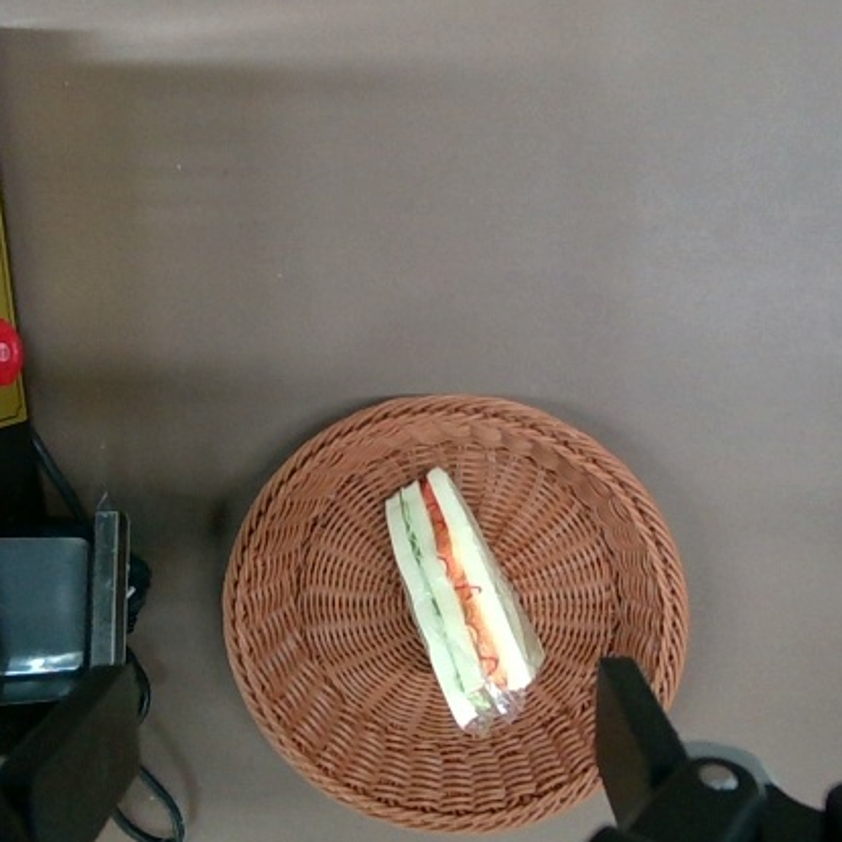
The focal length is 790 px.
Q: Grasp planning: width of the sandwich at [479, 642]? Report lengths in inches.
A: Best guess: 2.2 inches.
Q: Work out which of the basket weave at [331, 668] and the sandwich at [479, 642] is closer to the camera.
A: The sandwich is closest.
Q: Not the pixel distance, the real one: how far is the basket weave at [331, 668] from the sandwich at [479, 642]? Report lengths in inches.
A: Just about 6.4 inches.
